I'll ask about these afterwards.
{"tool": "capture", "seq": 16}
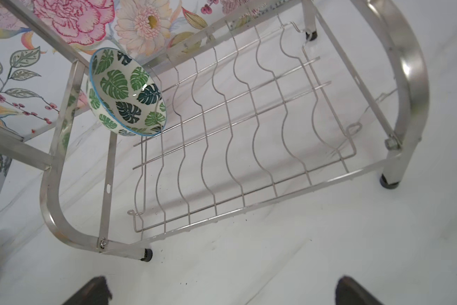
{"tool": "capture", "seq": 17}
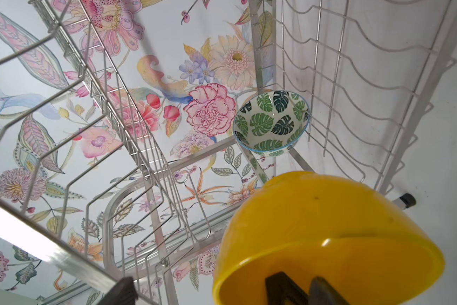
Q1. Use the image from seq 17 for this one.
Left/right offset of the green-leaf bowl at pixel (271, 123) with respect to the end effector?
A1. My estimate is 0.100 m to the right.

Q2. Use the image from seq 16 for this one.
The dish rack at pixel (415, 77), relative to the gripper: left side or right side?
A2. Right, I think.

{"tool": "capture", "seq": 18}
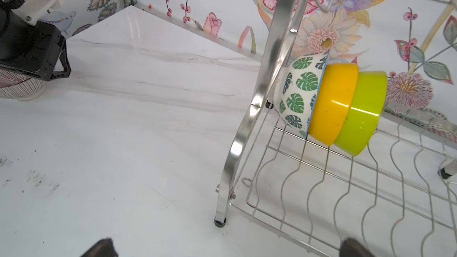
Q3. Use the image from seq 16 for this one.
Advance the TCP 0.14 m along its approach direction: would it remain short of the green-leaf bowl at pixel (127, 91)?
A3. yes

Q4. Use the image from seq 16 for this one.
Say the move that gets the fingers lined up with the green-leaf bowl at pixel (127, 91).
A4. Slide 0.135 m to the left and 0.008 m up.

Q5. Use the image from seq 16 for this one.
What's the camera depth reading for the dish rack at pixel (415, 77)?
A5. Close to 0.134 m.

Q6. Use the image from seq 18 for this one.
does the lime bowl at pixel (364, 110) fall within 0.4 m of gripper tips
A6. yes

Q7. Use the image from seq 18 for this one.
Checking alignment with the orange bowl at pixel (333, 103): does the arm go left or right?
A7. Looks like right.

